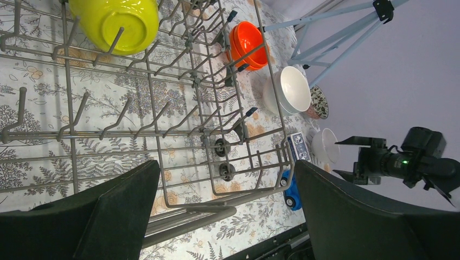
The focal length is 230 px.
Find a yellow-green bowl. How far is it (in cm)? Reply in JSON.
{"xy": [116, 21], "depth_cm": 28.7}
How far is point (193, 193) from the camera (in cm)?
40.4
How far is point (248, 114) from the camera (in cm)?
39.6
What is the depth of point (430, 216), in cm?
4.9
